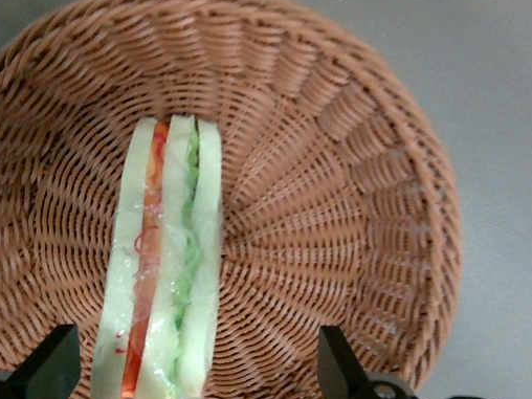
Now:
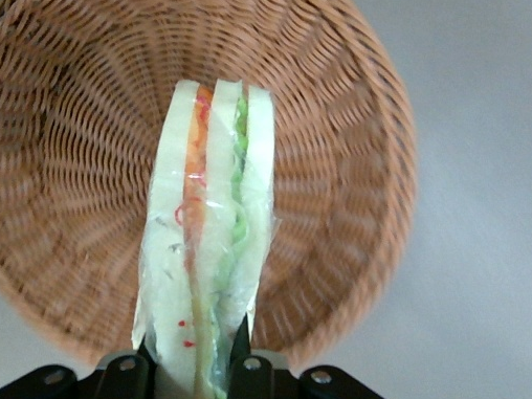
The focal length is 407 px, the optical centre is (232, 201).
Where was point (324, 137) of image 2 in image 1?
[349, 201]
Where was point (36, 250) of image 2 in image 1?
[24, 339]
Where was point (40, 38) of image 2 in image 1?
[31, 105]
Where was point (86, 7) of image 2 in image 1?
[84, 70]
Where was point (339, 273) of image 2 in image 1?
[376, 352]
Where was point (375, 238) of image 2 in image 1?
[418, 315]
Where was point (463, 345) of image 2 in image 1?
out of view
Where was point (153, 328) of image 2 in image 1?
moved
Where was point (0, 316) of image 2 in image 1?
out of view
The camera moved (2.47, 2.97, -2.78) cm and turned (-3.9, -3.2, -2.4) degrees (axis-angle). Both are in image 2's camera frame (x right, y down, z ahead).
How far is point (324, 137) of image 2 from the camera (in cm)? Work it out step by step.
In image 1: (349, 201)
Lens distortion: small
With the camera's turn undone = (349, 201) rotated by (3.9, 3.2, 2.4) degrees = (375, 178)
Parallax in x = 375 - 324 = 51 px
Pixels from centre = 375 - 232 = 143 px
Depth = (focal length * move right - pixels from centre * move ahead) / parallax = (407 * 2.47 - 143 * (-2.78)) / 51 = (1005.29 - (-397.54)) / 51 = 1402.83 / 51 = 27.5 cm
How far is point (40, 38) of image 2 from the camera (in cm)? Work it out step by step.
In image 1: (31, 105)
Lens distortion: small
With the camera's turn undone = (31, 105) rotated by (3.9, 3.2, 2.4) degrees = (60, 70)
Parallax in y = 70 - 38 = 32 px
Pixels from centre = 70 - 201 = -131 px
Depth = (focal length * move down - pixels from centre * move ahead) / parallax = (407 * 2.97 - (-131) * (-2.78)) / 32 = (1208.79 - 364.18) / 32 = 844.61 / 32 = 26.4 cm
